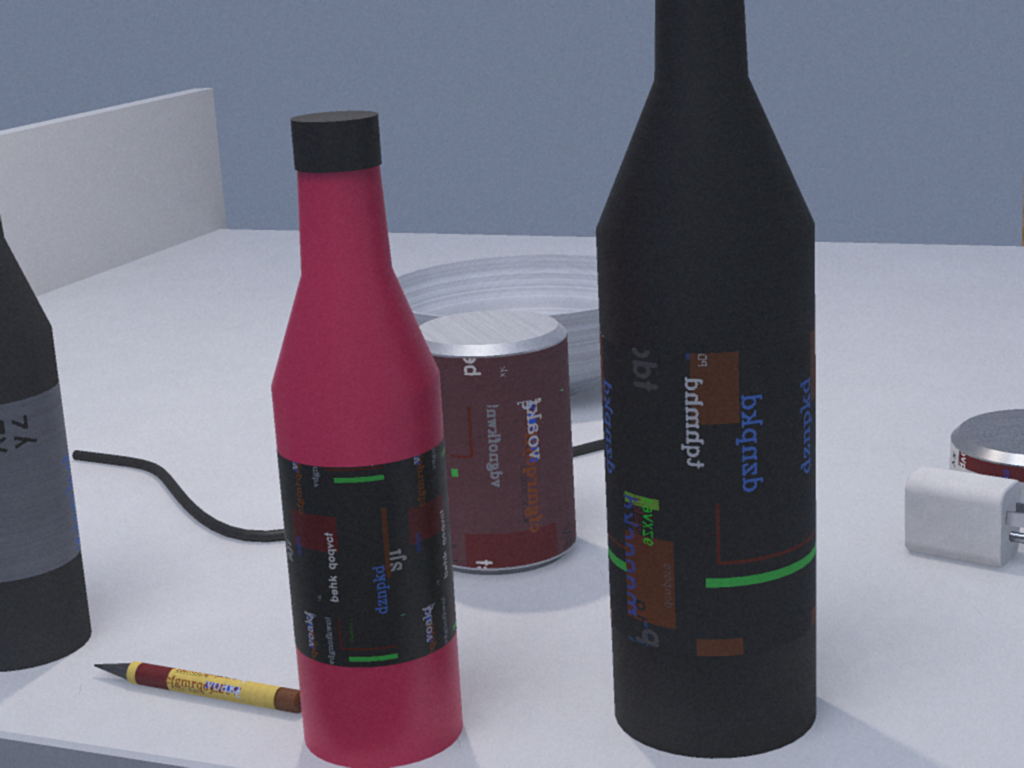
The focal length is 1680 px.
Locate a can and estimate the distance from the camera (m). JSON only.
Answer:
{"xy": [505, 438], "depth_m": 0.757}

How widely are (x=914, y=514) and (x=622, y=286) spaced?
263mm

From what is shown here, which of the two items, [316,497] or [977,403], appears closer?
[316,497]

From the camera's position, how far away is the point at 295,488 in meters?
0.588

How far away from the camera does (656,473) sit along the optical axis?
1.901 feet

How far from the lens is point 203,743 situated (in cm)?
63.4

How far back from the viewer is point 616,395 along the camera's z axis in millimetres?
586

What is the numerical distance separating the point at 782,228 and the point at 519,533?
258 mm

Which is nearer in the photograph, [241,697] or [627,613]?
[627,613]

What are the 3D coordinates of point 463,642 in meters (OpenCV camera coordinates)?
(-0.020, 0.109, 0.709)

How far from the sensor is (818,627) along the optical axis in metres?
0.705

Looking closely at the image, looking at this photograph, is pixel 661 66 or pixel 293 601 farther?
pixel 293 601

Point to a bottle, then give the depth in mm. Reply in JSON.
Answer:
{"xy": [362, 473], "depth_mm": 577}

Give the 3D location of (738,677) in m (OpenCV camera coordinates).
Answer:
(0.080, 0.103, 0.593)

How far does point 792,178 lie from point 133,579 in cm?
39.0

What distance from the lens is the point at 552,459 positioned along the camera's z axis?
0.771 metres

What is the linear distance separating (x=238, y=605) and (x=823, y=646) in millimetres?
261

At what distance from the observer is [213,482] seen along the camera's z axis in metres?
0.929

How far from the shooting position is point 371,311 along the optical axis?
0.574 metres
